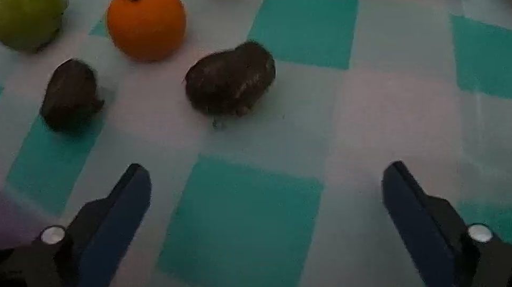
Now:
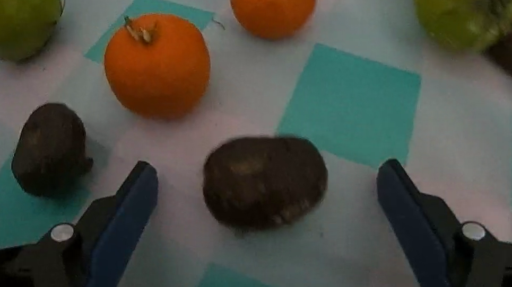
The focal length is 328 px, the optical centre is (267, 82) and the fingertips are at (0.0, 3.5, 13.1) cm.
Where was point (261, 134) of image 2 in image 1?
[227, 49]
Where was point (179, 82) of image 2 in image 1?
[162, 26]
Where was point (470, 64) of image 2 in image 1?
out of view
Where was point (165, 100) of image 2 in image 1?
[154, 41]
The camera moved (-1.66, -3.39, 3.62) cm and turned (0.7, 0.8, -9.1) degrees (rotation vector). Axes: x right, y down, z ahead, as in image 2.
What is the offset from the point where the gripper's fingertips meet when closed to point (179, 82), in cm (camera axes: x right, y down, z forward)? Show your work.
Same point in image 1: (162, 26)
Lens distortion: small
With the camera's turn undone = (162, 26) rotated by (-0.7, -0.8, 9.1) degrees = (167, 14)
Shift in y = 14 - 82 = -68 px
Pixels from centre = 14 - 82 = -68 px
Depth = (focal length * move down - pixels from centre * move ahead) / shift = (328 * (-3.39) - (-68) * 3.62) / (-68) = (-1111.92 - (-246.16)) / (-68) = -865.76 / (-68) = 12.7 cm
Right of the camera = (x - centre x) * depth / focal length = (179 - 267) * 12.7 / 328 = -3.4 cm
Down from the camera = (y - centre y) * depth / focal length = (82 - 82) * 12.7 / 328 = 0.0 cm
From the fingertips = (right, down, depth) - fingertips = (-3.4, 0.0, 12.7) - (0.0, 3.5, 13.1) = (-3.4, -3.5, -0.4) cm
Is that point where the fingertips would close? no
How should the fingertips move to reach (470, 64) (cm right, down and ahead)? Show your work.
Same point in image 1: out of view, so can't triangulate
Depth by eye ≈ 14.5 cm
Right of the camera ≈ 10.4 cm
Down from the camera ≈ -0.9 cm
From the fingertips = (right, down, depth) - fingertips = (10.4, -0.9, 14.5) - (0.0, 3.5, 13.1) = (10.4, -4.4, 1.4) cm
Is that point where the fingertips would close? no
